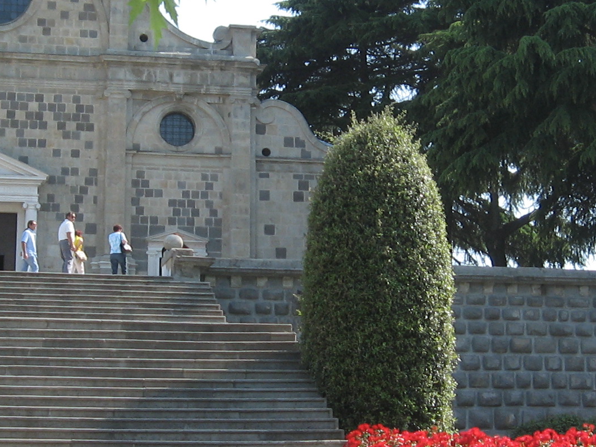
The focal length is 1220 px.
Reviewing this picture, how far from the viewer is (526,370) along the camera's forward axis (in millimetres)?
19564

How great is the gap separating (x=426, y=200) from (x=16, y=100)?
14.5m

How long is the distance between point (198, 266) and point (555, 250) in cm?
1716

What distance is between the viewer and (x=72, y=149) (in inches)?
1110

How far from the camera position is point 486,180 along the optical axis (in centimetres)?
2519

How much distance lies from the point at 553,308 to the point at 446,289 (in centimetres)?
446

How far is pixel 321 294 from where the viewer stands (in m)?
16.1

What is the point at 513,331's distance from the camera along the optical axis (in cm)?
1966

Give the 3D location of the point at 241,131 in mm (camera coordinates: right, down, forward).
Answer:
(-1338, -2160, 28718)

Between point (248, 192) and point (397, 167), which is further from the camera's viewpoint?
point (248, 192)

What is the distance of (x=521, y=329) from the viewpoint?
776 inches

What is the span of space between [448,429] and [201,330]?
4.03 metres

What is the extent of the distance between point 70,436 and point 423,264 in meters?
5.01

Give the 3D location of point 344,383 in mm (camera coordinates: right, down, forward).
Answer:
(589, 2045, 15547)

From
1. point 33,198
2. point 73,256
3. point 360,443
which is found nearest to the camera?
point 360,443

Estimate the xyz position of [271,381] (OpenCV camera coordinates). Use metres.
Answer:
(-0.35, 2.10, 16.23)

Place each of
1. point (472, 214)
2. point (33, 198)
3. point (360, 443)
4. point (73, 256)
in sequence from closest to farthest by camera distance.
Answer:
1. point (360, 443)
2. point (73, 256)
3. point (33, 198)
4. point (472, 214)

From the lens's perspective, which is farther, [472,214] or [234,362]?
[472,214]

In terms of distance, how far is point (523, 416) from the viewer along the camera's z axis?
1923cm

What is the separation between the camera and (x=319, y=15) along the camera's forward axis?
119 ft

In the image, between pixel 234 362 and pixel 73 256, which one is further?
pixel 73 256

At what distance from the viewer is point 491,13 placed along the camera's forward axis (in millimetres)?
25493

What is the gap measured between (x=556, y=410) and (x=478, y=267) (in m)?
2.60
